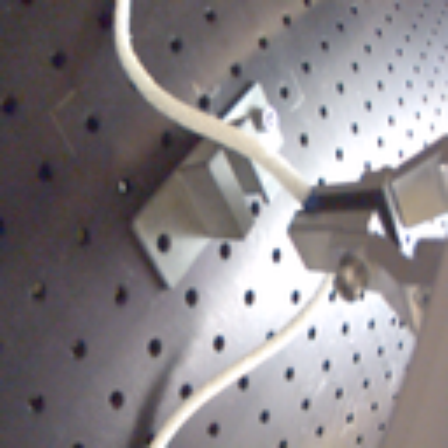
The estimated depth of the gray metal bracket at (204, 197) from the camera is 15.6 centimetres.
